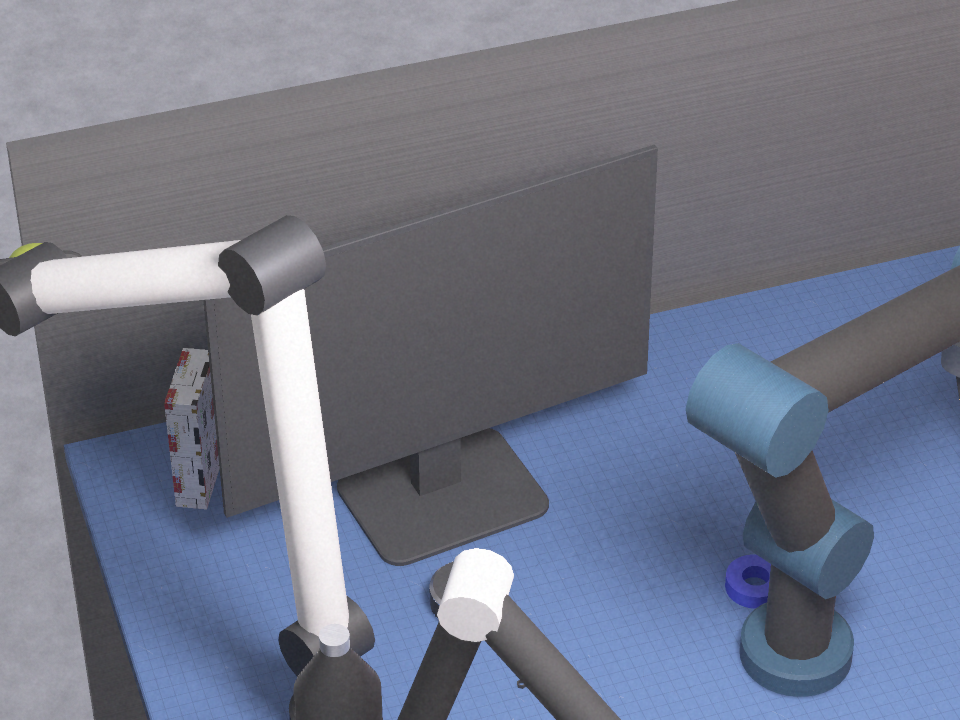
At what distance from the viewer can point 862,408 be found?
331.6 cm

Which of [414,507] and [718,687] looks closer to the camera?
[718,687]

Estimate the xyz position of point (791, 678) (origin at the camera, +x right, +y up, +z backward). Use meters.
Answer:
(0.344, -0.352, -2.935)

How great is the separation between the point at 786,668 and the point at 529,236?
560mm

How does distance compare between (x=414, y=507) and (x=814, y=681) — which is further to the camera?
(x=414, y=507)

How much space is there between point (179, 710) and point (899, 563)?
0.854 meters

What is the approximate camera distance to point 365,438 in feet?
10.071

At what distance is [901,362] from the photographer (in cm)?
275.3

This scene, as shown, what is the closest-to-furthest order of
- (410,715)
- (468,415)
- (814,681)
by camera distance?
(410,715) < (814,681) < (468,415)

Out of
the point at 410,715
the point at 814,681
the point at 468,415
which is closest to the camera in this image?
the point at 410,715

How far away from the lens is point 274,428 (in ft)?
8.664

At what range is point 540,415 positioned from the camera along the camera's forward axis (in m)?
3.309

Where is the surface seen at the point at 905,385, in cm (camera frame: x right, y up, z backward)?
(53.6, -3.2, -334.8)

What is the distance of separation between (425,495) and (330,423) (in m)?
0.211

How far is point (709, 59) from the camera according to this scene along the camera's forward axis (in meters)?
3.244

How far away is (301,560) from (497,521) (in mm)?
464

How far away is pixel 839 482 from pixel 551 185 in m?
0.554

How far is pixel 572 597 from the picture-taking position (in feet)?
10.084

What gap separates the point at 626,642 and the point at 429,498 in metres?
0.320

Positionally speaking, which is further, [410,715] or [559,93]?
[559,93]

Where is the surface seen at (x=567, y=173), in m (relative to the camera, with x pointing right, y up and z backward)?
(0.098, 0.208, -2.968)

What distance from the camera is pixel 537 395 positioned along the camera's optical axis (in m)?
3.160

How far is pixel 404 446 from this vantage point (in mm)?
3108
